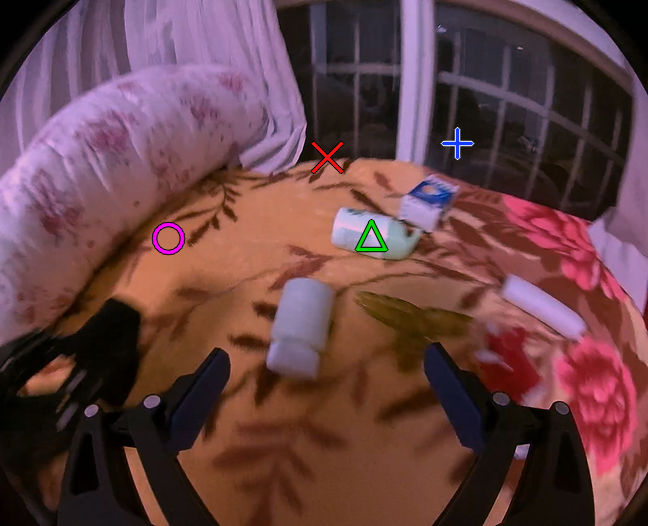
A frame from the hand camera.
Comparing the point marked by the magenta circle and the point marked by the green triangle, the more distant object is the point marked by the magenta circle.
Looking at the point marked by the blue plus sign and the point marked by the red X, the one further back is the point marked by the red X.
